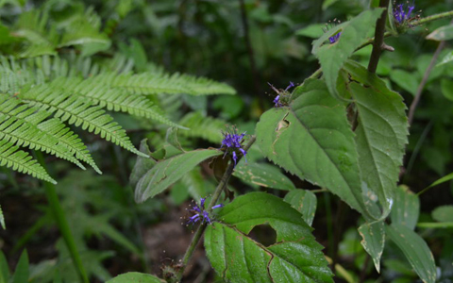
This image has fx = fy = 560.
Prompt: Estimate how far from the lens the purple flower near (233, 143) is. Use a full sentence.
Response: The camera sees the purple flower near (233, 143) at a depth of 36.3 cm.

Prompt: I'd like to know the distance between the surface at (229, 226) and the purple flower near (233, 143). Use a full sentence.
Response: The distance of the surface at (229, 226) from the purple flower near (233, 143) is about 5.4 cm.

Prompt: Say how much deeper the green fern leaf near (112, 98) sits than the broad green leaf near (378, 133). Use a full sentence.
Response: Along the optical axis, the green fern leaf near (112, 98) is offset behind the broad green leaf near (378, 133) by 10.0 cm.

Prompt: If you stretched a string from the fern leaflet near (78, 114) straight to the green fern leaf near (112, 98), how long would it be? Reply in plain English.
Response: Straight-line distance, the fern leaflet near (78, 114) to the green fern leaf near (112, 98): 4.0 cm.

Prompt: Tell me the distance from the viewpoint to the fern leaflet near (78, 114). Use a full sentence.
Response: The z-distance from the camera to the fern leaflet near (78, 114) is 40.1 cm.

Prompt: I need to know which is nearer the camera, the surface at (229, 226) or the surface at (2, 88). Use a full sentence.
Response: When the surface at (229, 226) and the surface at (2, 88) are compared by distance to the camera, the closer is the surface at (229, 226).

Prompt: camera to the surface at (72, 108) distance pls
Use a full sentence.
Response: From the viewpoint of this photo, the surface at (72, 108) is 40.7 cm away.

